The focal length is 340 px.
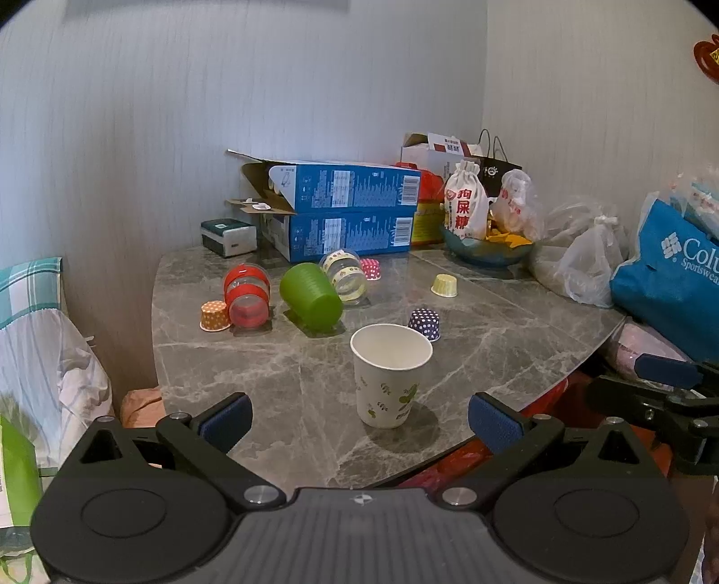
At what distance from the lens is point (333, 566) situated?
0.041 m

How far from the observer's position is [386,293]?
1.826 feet

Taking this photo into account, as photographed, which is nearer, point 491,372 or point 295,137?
point 491,372

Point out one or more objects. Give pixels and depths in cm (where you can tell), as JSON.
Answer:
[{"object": "red-banded clear cup", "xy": [246, 294]}, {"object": "bowl", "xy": [487, 249], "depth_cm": 66.6}, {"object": "blue bag", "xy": [669, 279]}, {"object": "clear taped cup", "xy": [343, 276]}, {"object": "grey marble table", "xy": [494, 341], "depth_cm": 44.3}, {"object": "green cup", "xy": [310, 294], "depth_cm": 41.3}]

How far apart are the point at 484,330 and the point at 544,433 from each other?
1.325 ft

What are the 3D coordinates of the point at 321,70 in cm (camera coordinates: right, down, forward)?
(-10.1, -65.4, 69.8)

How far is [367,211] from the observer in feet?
2.233

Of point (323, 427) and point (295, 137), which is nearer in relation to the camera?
point (323, 427)

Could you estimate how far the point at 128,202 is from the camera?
0.608m

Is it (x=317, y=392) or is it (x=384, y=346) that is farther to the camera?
(x=317, y=392)

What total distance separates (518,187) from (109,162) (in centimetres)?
92.1

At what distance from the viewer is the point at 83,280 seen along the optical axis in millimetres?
611

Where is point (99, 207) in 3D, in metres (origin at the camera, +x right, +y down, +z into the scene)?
(-0.601, -0.259, 0.572)

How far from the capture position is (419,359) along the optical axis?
0.934 feet

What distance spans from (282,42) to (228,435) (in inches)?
35.51

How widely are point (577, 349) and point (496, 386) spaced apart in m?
0.196

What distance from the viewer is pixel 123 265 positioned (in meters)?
0.663

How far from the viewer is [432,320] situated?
1.395 ft
